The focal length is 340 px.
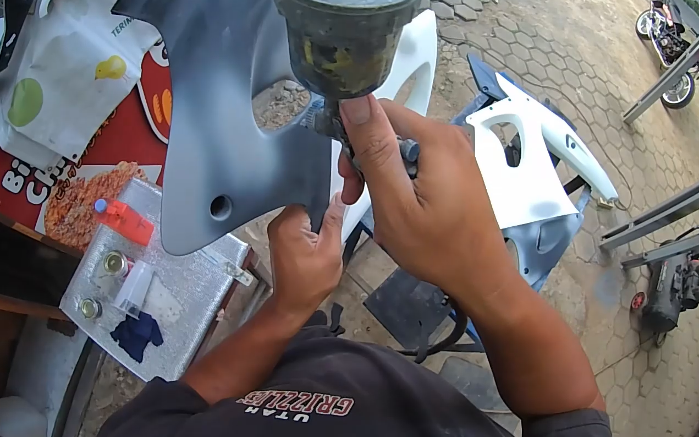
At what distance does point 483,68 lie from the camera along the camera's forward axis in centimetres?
111.1

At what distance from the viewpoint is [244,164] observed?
27.3cm

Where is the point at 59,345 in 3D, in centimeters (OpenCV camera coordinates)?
(-140.7, 64.4, 110.1)

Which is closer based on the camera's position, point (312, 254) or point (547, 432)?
point (547, 432)

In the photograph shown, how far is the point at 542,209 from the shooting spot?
0.91 meters

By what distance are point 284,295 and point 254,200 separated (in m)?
0.13

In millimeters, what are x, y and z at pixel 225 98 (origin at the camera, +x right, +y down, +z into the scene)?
(-96, -93, 238)

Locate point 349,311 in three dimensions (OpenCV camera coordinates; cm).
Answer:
(0.0, 44.5, 158.5)

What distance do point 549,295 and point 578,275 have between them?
25.4 cm

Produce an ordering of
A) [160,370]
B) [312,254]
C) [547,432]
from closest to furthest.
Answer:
[547,432], [312,254], [160,370]

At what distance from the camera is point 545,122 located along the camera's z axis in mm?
973

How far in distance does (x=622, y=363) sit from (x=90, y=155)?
2903mm

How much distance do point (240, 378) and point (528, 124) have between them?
1.05 metres

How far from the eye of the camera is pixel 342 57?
0.13 metres

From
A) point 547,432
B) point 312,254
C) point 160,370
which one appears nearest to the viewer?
point 547,432

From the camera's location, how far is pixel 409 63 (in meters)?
0.47

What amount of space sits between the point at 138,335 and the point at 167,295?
148 millimetres

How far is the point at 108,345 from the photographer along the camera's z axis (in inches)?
28.98

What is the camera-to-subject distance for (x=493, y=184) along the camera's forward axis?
945 mm

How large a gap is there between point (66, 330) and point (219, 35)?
1689 millimetres

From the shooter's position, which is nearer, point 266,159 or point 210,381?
point 266,159

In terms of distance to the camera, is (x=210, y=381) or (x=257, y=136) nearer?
(x=257, y=136)

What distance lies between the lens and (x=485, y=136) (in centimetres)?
98.5
